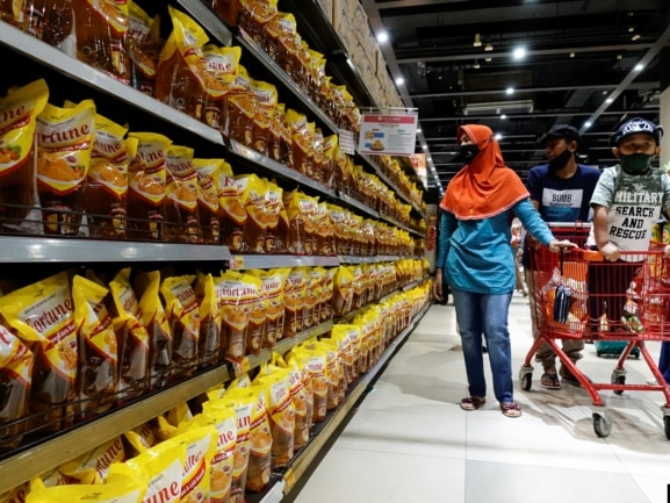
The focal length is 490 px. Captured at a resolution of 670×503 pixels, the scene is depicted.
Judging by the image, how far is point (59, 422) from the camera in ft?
3.08

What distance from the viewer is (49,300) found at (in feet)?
3.21

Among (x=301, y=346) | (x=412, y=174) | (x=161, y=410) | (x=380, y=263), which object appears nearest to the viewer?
(x=161, y=410)

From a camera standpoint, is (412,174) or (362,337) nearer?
(362,337)

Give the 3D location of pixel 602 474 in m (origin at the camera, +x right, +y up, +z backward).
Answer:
(1.13, -0.94, -2.04)

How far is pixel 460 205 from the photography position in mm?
2896

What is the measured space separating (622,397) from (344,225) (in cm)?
214

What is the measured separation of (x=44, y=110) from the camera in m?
1.02

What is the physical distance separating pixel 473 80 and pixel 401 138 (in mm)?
7094

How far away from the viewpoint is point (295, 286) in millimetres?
2168

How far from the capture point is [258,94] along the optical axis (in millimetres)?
1994

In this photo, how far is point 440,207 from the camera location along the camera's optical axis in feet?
10.3

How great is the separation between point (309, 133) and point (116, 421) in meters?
1.82

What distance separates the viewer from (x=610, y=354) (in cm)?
455

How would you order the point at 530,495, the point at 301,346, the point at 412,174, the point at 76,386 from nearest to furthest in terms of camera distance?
the point at 76,386, the point at 530,495, the point at 301,346, the point at 412,174

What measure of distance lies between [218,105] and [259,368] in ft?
3.52

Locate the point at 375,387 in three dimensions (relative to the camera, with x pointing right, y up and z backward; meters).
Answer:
(0.29, -0.97, -3.45)

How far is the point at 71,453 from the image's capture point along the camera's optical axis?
2.95 feet

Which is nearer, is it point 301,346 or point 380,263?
point 301,346

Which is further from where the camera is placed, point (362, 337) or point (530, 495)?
point (362, 337)

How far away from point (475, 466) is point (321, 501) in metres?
0.74

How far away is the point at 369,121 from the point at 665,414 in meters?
2.46

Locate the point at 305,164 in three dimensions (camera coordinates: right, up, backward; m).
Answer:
(-0.15, 0.44, -2.44)
